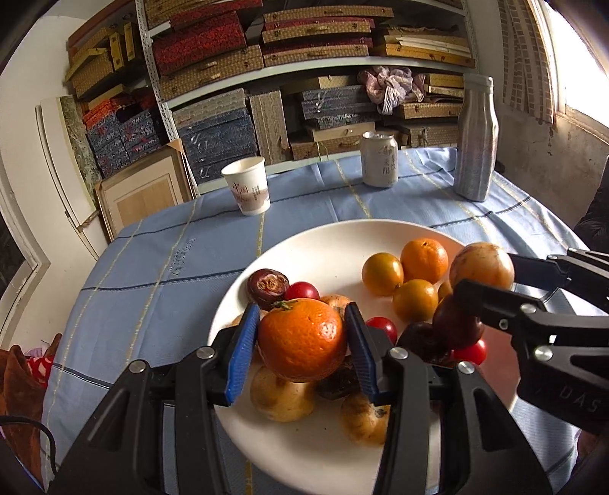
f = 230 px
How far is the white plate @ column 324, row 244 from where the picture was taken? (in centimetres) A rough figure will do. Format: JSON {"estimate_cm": 25}
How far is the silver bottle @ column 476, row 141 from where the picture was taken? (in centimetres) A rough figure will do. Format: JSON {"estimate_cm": 25}
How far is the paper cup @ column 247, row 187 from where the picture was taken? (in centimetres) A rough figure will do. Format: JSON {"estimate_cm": 35}
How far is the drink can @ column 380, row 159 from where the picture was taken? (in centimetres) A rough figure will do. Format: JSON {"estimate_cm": 34}
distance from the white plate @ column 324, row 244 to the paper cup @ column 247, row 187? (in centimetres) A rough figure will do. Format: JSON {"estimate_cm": 17}
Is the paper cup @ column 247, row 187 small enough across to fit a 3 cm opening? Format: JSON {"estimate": false}
